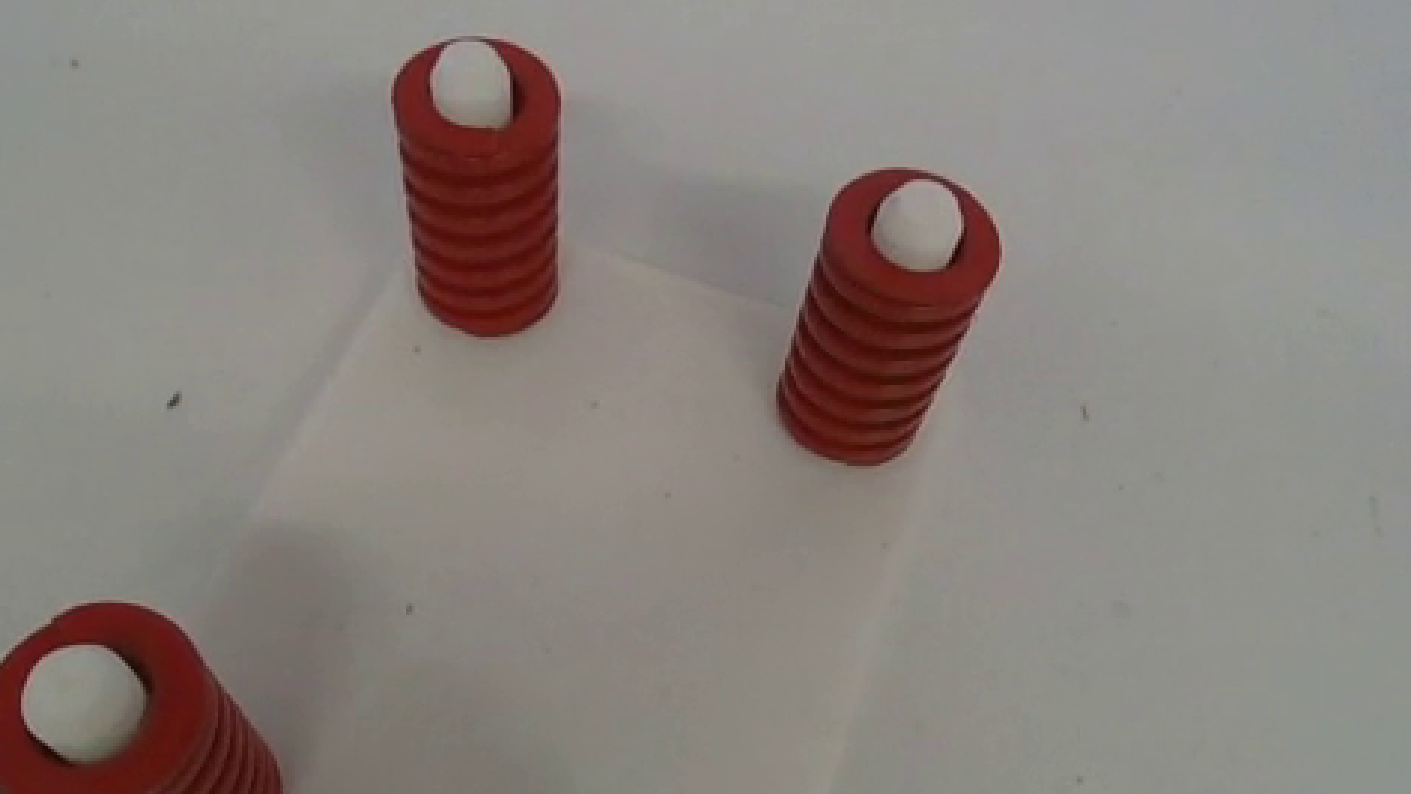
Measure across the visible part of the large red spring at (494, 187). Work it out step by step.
Actual size: about 2.7 cm
Endpoints: (408, 197), (556, 181)
Size in pixels = sqrt((556 - 408)^2 + (197 - 181)^2) = 149 px
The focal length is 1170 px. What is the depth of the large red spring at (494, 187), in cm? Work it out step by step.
Distance from the camera = focal length * actual size / size in pixels = 1170 * 2.7 / 149 = 21.2 cm
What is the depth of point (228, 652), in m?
0.216
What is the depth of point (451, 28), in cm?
30.5
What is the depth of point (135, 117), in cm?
28.5
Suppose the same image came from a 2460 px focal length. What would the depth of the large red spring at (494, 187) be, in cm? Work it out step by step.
Distance from the camera = focal length * actual size / size in pixels = 2460 * 2.7 / 149 = 44.6 cm
